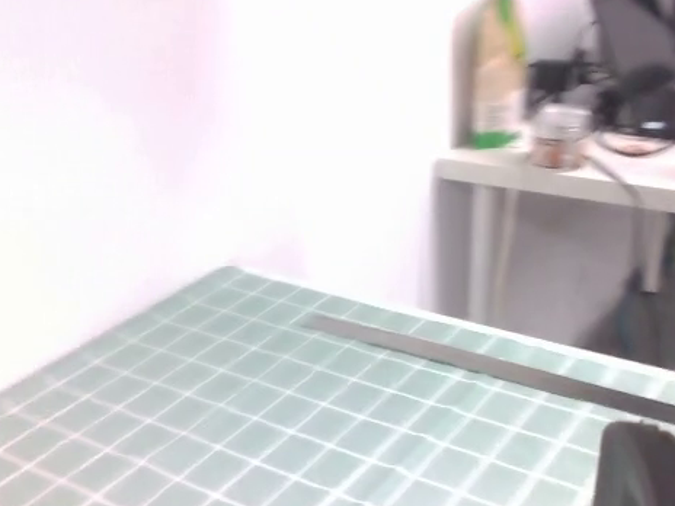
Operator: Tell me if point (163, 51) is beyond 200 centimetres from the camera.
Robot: No.
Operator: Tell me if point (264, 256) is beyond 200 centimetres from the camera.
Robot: No.
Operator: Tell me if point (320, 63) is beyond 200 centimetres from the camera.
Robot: No.
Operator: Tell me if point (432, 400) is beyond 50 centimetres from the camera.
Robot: Yes.
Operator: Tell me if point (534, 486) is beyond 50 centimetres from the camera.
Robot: Yes.
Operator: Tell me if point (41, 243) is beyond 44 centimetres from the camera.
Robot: Yes.
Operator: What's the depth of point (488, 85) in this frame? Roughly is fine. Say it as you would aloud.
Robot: One hundred forty-four centimetres.
